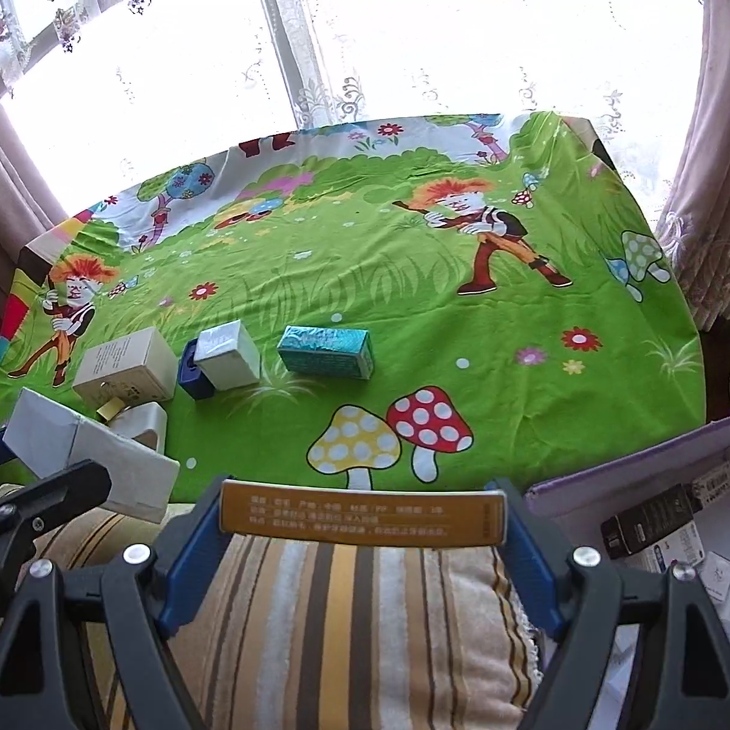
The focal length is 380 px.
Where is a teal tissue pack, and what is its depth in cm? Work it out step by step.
Position in the image: (308, 349)
Opposite edges: (277, 348), (372, 355)
Apparent span = √((372 − 277)² + (355 − 348)²) = 95 px
Physical span ≈ 7.3 cm
Depth = focal length × physical span ÷ apparent span = 380 × 7.3 ÷ 95 = 29.2 cm
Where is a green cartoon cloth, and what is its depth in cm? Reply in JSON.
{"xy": [511, 286], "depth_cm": 32.7}
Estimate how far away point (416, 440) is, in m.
0.253
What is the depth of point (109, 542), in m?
0.165
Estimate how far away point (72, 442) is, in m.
0.110
